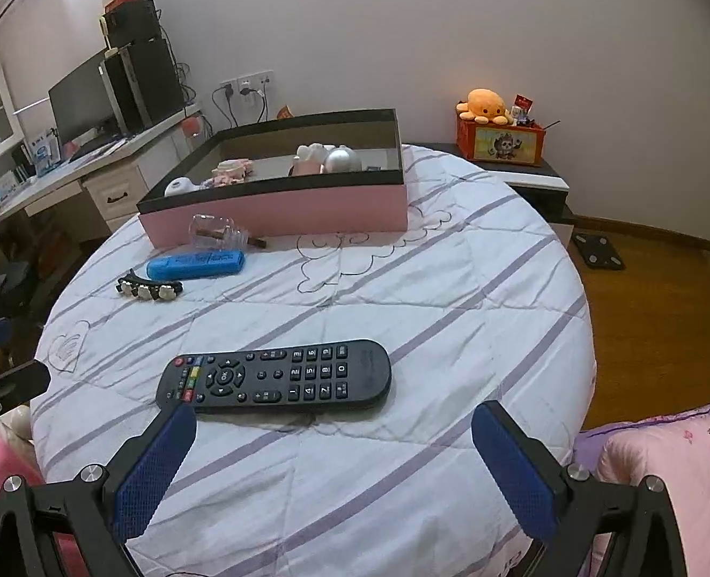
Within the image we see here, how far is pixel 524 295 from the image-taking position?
0.719 ft

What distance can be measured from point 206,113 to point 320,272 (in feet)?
4.62

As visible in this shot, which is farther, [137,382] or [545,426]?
[137,382]

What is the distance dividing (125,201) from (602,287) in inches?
75.88

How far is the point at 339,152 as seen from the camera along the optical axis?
1.078 ft

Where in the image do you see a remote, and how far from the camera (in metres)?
[276, 375], 0.179 metres

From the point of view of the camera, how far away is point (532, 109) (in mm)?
1121

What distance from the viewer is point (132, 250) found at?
13.03 inches

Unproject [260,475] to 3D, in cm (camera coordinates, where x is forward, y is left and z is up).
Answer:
(14.5, 4.7, -9.6)

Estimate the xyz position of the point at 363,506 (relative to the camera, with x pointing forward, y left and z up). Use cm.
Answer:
(13.1, -0.6, -10.1)

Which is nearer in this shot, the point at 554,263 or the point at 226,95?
the point at 554,263

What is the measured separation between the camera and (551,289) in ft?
0.72

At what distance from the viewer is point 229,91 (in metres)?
1.18

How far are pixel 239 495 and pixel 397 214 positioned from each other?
0.24m

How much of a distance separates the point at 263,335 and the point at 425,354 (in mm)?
109

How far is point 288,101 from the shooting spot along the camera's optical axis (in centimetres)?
122.2

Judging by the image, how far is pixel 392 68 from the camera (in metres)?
1.10

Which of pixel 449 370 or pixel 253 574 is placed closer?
pixel 253 574
